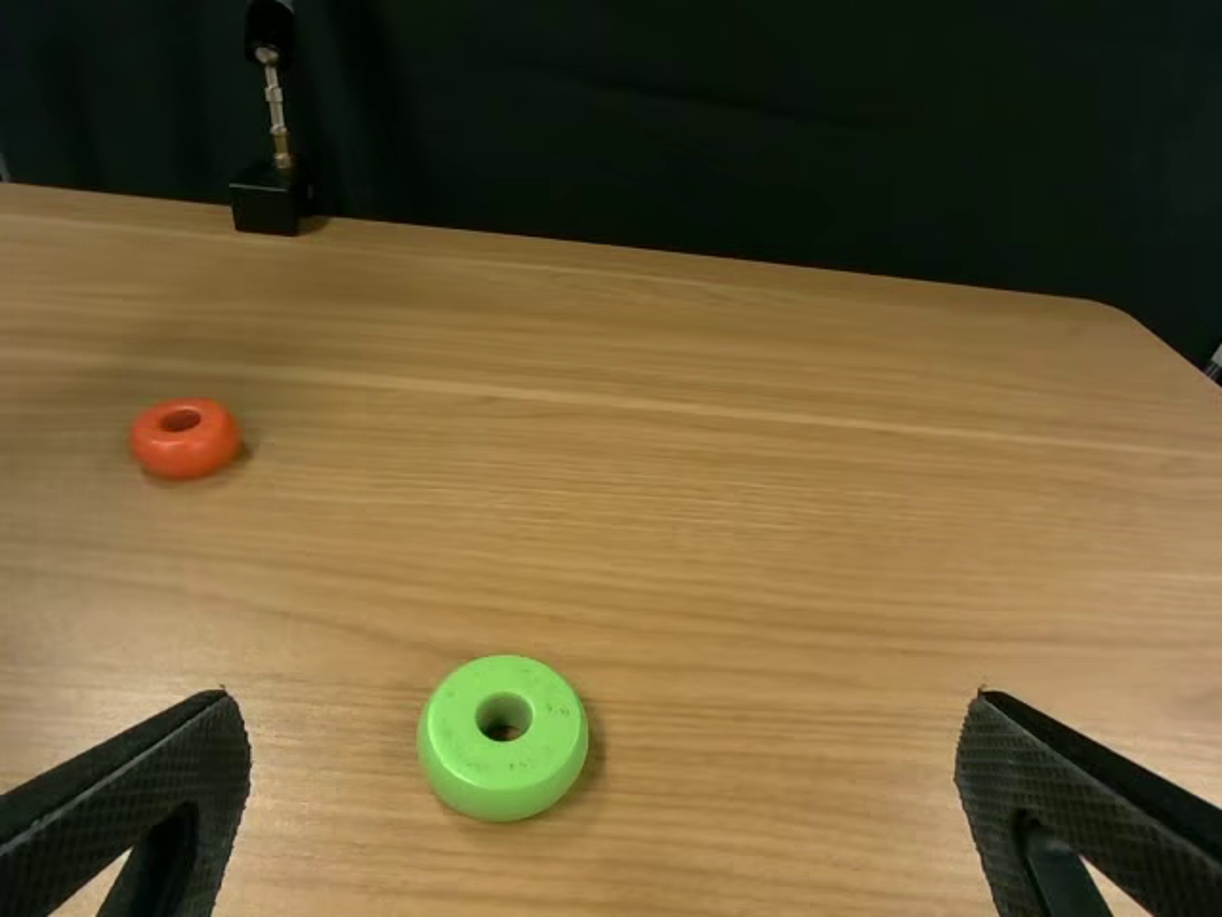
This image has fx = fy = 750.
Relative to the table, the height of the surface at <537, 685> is 21 mm.
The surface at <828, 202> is 46 mm above the table.
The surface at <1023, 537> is 0 mm above the table.
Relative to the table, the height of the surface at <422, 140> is 56 mm.
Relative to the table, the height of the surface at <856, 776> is 0 mm.
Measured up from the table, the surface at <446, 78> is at 102 mm.
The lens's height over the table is 225 mm.
